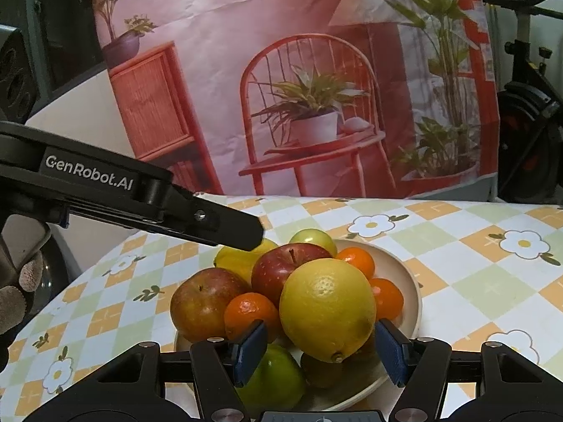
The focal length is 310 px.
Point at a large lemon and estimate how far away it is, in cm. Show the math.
Position in the image: (328, 307)
Edge pixels: (286, 279), (368, 337)
Size in pixels = sqrt((368 - 286)**2 + (337 - 279)**2) = 100 px
Actual size ~ 4.9 cm
Distance = focal length * actual size / size in pixels = 310 * 4.9 / 100 = 15.2 cm
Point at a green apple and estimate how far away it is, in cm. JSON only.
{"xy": [272, 382], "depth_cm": 16.3}
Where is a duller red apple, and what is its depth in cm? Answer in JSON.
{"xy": [205, 303], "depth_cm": 21.3}
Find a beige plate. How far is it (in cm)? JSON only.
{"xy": [412, 290], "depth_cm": 22.4}
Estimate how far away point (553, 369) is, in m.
0.153
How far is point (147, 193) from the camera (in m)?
0.099
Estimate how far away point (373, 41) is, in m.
0.769
